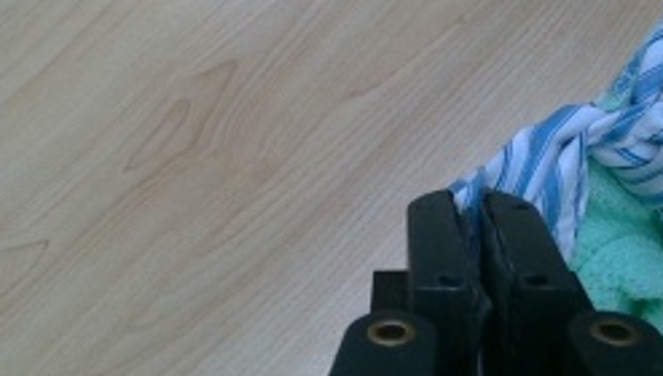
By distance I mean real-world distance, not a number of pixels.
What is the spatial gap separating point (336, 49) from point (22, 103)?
130mm

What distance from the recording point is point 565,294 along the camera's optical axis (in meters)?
0.07

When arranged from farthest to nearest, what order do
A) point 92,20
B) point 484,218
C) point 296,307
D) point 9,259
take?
point 92,20
point 9,259
point 296,307
point 484,218

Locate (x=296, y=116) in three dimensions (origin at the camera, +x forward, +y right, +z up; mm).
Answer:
(235, -13, 28)

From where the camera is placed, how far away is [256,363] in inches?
7.83

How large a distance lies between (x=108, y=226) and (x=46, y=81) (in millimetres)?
74

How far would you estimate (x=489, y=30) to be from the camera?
0.779 ft

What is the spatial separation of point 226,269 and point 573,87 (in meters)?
0.15

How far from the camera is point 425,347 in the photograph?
68 millimetres

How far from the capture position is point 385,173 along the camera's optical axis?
0.22m

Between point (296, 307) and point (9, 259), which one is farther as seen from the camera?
point (9, 259)

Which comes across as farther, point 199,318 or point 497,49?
point 497,49

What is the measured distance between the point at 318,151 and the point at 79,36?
0.12 metres

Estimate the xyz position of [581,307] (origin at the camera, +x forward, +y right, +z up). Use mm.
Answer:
(71, 32, -15)

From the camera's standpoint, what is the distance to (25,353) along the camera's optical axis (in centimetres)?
21.3

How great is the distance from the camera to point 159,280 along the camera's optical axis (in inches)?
8.50

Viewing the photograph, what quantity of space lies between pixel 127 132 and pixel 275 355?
0.11 m

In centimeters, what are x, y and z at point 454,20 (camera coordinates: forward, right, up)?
(24.2, 5.2, 7.0)

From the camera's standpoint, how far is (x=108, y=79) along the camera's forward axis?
0.25 meters

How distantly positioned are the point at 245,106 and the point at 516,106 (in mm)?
107

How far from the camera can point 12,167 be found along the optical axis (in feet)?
0.80

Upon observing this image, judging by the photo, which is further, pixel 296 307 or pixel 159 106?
pixel 159 106

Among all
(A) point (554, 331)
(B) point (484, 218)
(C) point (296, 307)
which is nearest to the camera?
(A) point (554, 331)
